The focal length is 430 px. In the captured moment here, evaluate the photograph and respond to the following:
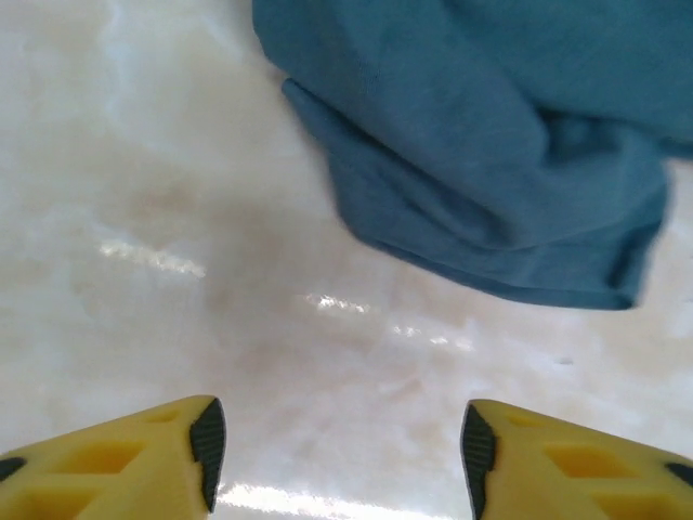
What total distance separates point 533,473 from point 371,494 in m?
0.107

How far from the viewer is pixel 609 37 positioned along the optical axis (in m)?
0.136

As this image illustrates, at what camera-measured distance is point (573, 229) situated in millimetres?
141

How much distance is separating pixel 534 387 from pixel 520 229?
71mm

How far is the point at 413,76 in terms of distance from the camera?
0.121 m

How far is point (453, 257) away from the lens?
6.19 inches

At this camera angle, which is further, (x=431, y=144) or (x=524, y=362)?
(x=524, y=362)

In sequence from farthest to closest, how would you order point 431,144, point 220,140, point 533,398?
point 533,398, point 220,140, point 431,144

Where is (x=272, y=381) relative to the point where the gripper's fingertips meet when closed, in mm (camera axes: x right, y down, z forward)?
(-24, 7, 55)

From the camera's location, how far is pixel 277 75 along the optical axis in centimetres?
15.3

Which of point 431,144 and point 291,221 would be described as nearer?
point 431,144

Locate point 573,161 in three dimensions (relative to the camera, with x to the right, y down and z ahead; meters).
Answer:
(0.075, -0.032, 0.135)

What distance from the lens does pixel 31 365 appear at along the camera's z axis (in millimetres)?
134

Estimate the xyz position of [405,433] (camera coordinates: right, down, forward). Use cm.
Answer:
(2.5, 6.3, 15.8)

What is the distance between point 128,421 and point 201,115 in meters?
0.107

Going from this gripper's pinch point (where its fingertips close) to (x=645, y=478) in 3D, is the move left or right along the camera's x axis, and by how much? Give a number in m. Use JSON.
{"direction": "right", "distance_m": 0.043}

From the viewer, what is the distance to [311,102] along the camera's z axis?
5.65 inches

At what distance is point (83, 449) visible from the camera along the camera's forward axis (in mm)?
70

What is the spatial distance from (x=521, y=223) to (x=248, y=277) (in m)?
0.092

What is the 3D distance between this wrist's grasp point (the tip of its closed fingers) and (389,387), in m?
0.067

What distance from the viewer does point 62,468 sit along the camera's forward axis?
6.4 centimetres

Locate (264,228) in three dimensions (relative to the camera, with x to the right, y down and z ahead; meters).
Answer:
(-0.026, -0.012, 0.150)

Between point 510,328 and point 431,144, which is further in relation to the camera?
point 510,328

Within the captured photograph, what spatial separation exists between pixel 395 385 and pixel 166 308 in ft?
0.281

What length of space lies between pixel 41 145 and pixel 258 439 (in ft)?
0.397

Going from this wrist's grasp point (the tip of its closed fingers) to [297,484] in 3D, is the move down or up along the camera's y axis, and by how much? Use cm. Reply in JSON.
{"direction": "down", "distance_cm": 4.4}

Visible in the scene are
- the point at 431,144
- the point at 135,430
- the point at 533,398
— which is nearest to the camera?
the point at 135,430
